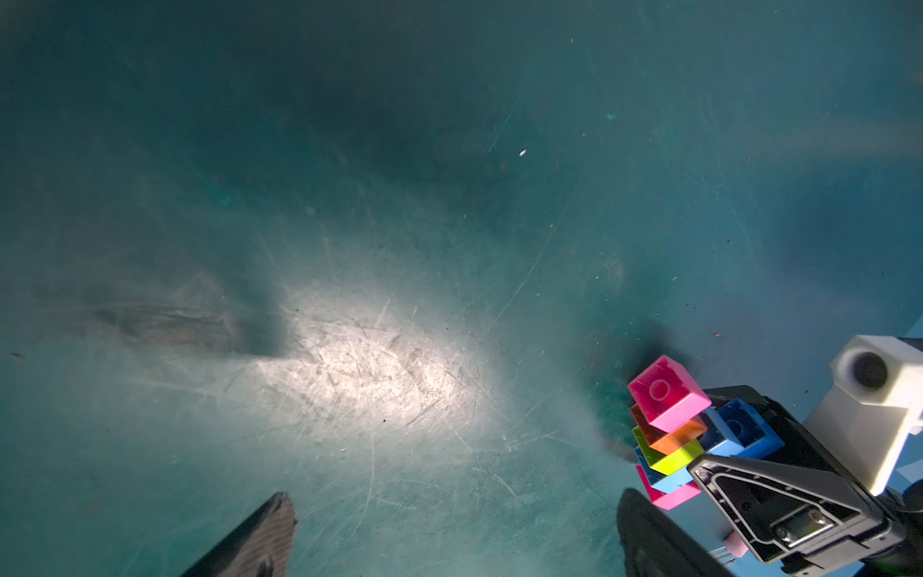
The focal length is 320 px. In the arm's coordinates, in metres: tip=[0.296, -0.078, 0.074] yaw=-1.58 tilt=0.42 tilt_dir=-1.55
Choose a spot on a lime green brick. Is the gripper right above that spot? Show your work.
Lime green brick: pixel (665, 463)
Spot straight below the gripper: (402, 366)
Gap right in the image ~ 0.163 m
Gap up in the image ~ -0.099 m
Image right, in the arm's axes = (cos(yaw), sin(yaw)) = (cos(-1.58), sin(-1.58)) = (-0.009, -1.000)
Image up, in the arm's axes = (-sin(yaw), cos(yaw)) = (1.000, -0.009)
Move = gap right * image right + gap up * image up = 0.163 * (-0.009, -1.000) + (-0.099) * (1.000, -0.009) = (-0.100, -0.162) m
Goal = tip + move = (0.296, -0.078) + (-0.100, -0.162) = (0.196, -0.240) m
Length of the move = sqrt((-0.100)**2 + (-0.162)**2) = 0.190 m
Lined up (within 0.02 m)? 0.190 >= 0.02, so no
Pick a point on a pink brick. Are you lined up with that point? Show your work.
Pink brick: pixel (671, 399)
Spot straight below the gripper: (402, 366)
Gap right in the image ~ 0.155 m
Gap up in the image ~ -0.049 m
Image right, in the arm's axes = (cos(yaw), sin(yaw)) = (cos(-1.58), sin(-1.58)) = (-0.009, -1.000)
Image up, in the arm's axes = (-sin(yaw), cos(yaw)) = (1.000, -0.009)
Move = gap right * image right + gap up * image up = 0.155 * (-0.009, -1.000) + (-0.049) * (1.000, -0.009) = (-0.050, -0.155) m
Goal = tip + move = (0.296, -0.078) + (-0.050, -0.155) = (0.246, -0.233) m
Length of the move = sqrt((-0.050)**2 + (-0.155)**2) = 0.163 m
Lined up (within 0.02 m)? 0.163 >= 0.02, so no
